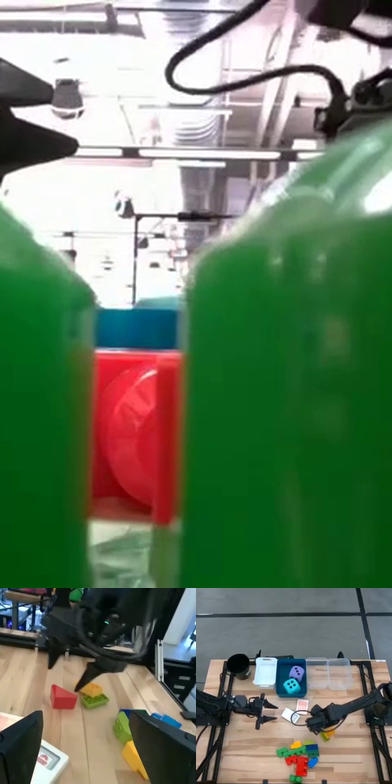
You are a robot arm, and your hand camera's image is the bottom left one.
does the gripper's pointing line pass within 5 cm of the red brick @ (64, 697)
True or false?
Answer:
false
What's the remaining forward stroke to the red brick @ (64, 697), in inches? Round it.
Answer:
10
